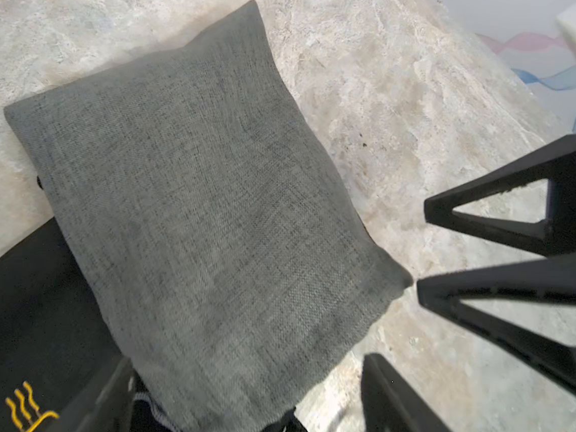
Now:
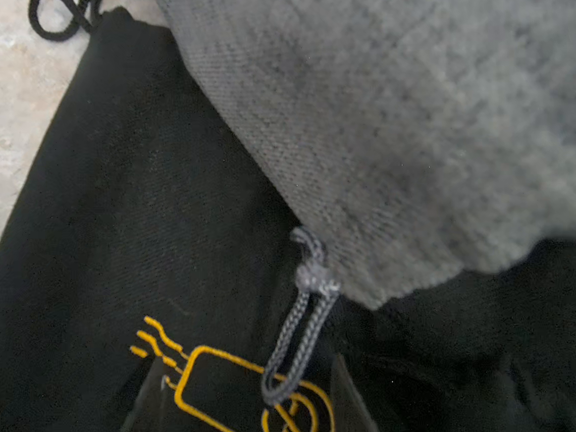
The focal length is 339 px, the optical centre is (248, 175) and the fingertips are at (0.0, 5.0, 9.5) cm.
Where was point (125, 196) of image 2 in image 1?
[48, 304]
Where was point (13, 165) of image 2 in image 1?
out of view
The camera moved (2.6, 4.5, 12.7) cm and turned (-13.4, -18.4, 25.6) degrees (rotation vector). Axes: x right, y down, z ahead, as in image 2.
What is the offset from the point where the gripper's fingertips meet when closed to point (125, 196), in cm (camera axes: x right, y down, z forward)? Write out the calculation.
Same point in image 1: (48, 304)
Lens distortion: small
Corrected for the turn = (48, 304) rotated by (13.4, 18.4, -25.6) degrees = (226, 252)
Shift in x = 226 - 125 = 101 px
Pixels from centre = 226 - 248 = -22 px
Depth = (focal length * move right - pixels from centre * move ahead) / shift = (339 * 2.6 - (-22) * 12.7) / 101 = (881.4 - (-279.4)) / 101 = 1160.8 / 101 = 11.5 cm
Right of the camera = (x - centre x) * depth / focal length = (125 - 248) * 11.5 / 339 = -4.2 cm
Down from the camera = (y - centre y) * depth / focal length = (196 - 175) * 11.5 / 339 = 0.7 cm
Offset = (right, down, depth) - fingertips = (-4.2, 0.7, 11.5) - (0.0, 5.0, 9.5) = (-4.2, -4.3, 2.0) cm
Between the fingers? no
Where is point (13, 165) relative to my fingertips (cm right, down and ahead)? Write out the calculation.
Same point in image 1: out of view, so can't triangulate
Estimated depth ~ 14.1 cm
Right of the camera = (x - centre x) * depth / focal length = (13 - 248) * 14.1 / 339 = -9.8 cm
Down from the camera = (y - centre y) * depth / focal length = (165 - 175) * 14.1 / 339 = -0.4 cm
Offset = (right, down, depth) - fingertips = (-9.8, -0.4, 14.1) - (0.0, 5.0, 9.5) = (-9.8, -5.4, 4.6) cm
Between the fingers? no
